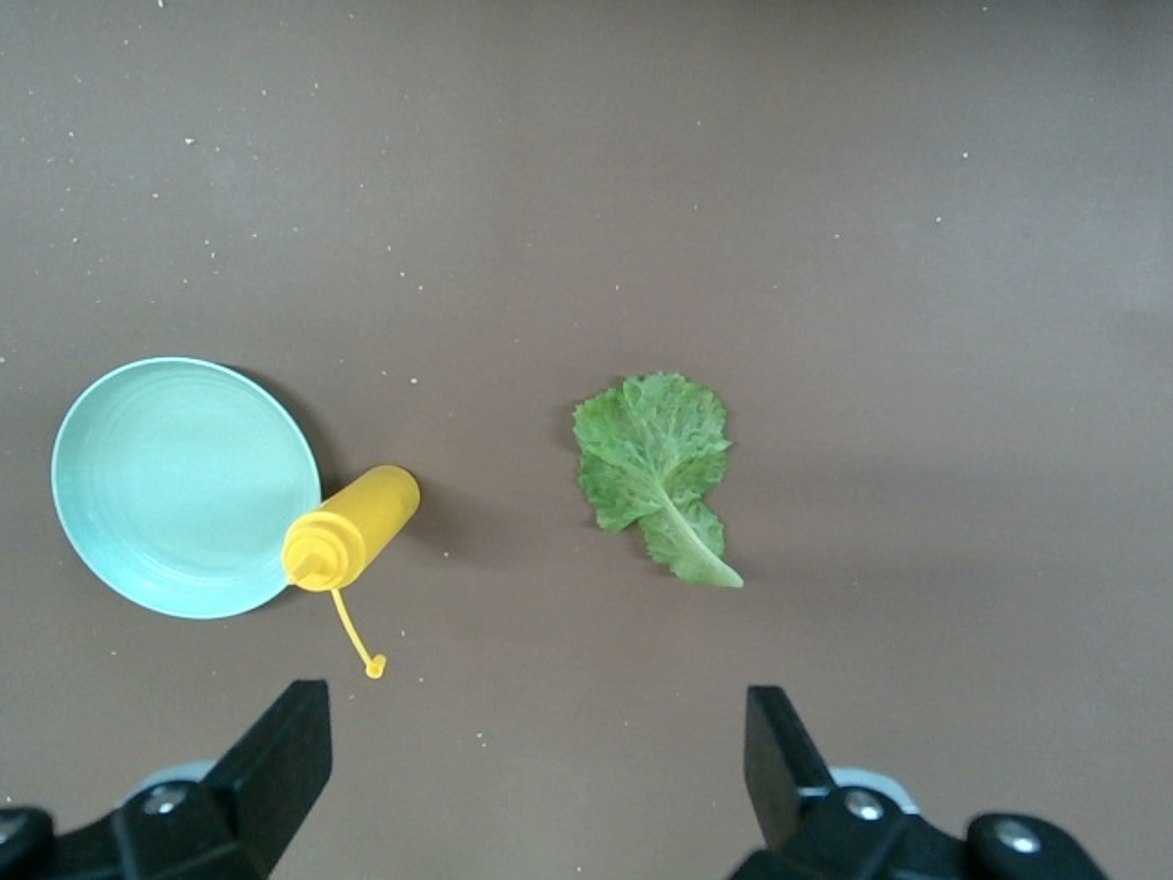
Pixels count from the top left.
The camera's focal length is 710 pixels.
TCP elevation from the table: 37.3 centimetres
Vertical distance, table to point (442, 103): 0.0 centimetres
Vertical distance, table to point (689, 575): 2.3 centimetres
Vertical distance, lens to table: 52.3 centimetres
